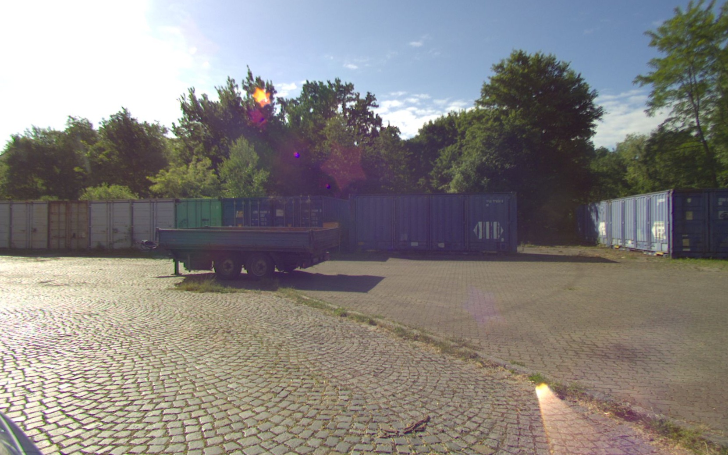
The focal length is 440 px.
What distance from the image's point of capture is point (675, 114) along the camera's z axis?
30362 mm

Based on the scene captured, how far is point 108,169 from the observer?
134 feet

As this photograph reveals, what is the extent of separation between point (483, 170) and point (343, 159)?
1571cm

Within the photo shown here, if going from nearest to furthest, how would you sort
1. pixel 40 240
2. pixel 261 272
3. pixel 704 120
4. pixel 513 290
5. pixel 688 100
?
pixel 513 290 < pixel 261 272 < pixel 40 240 < pixel 704 120 < pixel 688 100

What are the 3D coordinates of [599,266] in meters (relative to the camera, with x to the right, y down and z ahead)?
(7.20, 1.17, 13.49)

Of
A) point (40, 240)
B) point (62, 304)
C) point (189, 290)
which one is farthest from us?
point (40, 240)

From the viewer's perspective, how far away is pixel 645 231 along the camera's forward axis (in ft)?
62.9

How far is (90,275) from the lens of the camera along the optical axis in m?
13.4

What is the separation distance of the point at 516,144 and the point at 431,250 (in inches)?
724

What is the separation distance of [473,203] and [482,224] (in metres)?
0.94

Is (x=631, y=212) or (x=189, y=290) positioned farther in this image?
(x=631, y=212)

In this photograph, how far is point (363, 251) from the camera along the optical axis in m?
19.4

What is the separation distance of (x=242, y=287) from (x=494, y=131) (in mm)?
25422

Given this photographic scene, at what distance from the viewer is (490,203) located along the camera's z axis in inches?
719

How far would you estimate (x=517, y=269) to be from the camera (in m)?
13.2

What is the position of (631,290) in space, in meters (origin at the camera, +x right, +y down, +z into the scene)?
(5.54, 1.27, 9.18)

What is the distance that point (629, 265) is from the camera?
13.6 metres

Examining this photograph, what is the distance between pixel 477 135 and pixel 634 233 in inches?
574

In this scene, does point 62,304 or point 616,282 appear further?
point 616,282

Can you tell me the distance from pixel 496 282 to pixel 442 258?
5.92 meters

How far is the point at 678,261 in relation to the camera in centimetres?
1489

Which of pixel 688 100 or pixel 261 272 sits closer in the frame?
pixel 261 272

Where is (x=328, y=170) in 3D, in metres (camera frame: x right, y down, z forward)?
(-3.63, -5.63, 44.01)
